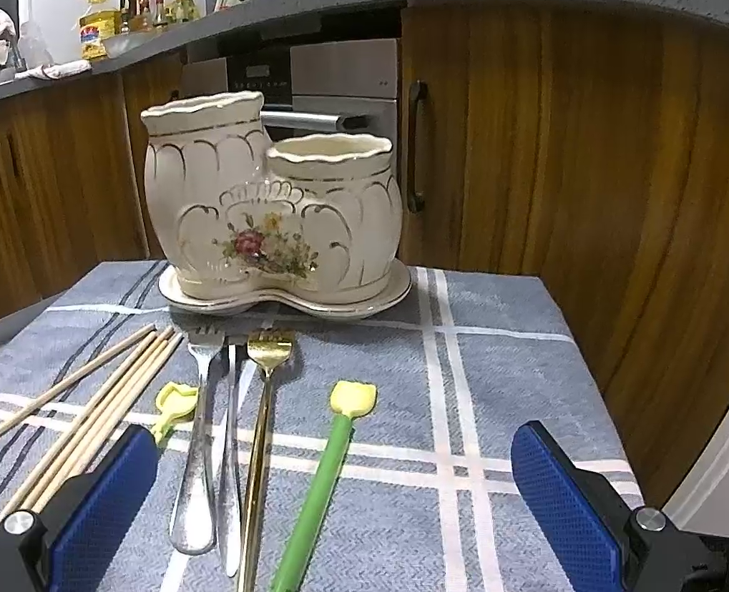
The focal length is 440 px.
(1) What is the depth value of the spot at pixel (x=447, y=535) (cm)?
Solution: 16.3 cm
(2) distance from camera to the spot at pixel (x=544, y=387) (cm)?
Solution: 24.6 cm
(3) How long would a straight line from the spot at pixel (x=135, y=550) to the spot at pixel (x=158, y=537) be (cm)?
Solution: 1.2 cm
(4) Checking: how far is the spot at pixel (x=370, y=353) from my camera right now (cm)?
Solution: 27.7 cm
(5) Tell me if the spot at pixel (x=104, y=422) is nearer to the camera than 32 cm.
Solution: yes
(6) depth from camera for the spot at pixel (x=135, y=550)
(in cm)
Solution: 14.7 cm
